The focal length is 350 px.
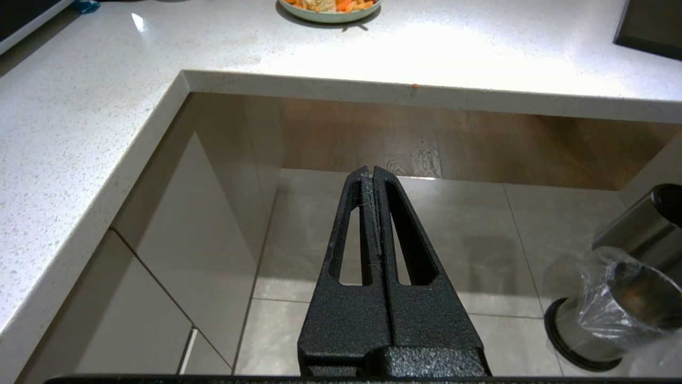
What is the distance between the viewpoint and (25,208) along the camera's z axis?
33.8 cm

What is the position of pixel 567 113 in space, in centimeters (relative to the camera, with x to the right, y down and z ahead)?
(34.1, -13.0, 51.9)

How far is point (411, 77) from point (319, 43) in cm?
16.8

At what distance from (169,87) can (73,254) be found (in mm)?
258

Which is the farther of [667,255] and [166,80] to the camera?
[667,255]

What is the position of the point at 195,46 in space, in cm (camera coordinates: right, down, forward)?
(-23.1, -24.4, 54.8)

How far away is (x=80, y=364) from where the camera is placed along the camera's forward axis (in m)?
0.377

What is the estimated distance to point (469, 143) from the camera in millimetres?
1767

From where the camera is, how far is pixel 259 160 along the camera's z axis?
3.470 ft

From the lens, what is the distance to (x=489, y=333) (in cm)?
113.6

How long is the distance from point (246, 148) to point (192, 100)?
343 mm

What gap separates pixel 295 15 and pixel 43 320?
576 mm

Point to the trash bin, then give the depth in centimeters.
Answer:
[613, 315], 87.1 centimeters

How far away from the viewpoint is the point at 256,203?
3.530 ft

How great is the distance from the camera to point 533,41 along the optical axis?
23.44 inches

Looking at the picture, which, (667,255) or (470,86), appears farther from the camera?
(667,255)

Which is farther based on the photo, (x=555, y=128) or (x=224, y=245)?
(x=555, y=128)

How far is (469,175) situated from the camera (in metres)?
1.615
